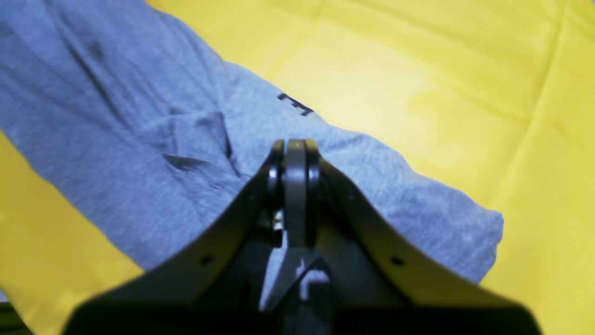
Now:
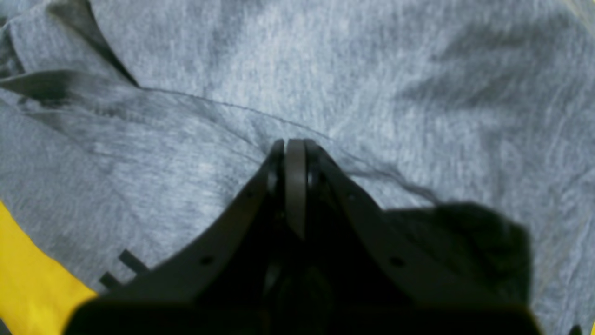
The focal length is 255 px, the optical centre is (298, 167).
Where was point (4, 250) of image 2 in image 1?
[58, 239]
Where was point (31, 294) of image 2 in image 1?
[75, 279]
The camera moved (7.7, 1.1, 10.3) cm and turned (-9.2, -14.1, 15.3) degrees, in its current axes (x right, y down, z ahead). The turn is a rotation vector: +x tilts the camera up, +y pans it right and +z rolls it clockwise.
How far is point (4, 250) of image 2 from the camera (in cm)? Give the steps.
Match in image 1: (58, 239)
Lens distortion: too large to triangulate
Depth ≈ 18.0 cm
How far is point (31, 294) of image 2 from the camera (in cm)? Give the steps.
Match in image 1: (75, 279)
Lens distortion: too large to triangulate
Depth ≈ 17.2 cm
